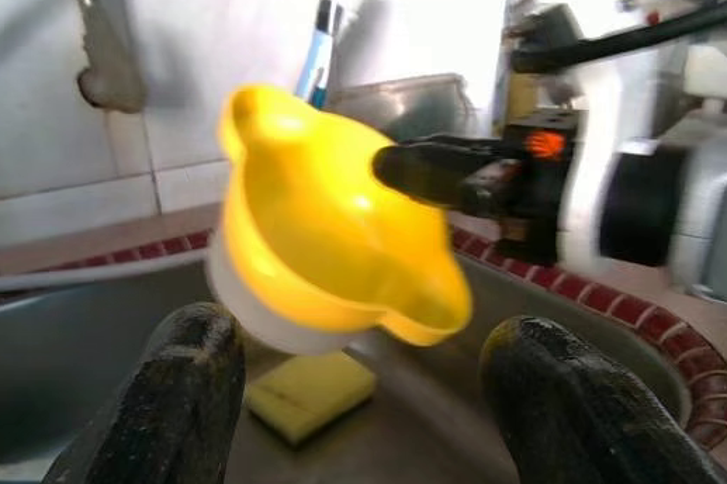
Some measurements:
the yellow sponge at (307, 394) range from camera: 48 centimetres
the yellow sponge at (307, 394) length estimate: 10 centimetres
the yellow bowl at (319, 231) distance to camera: 28 centimetres
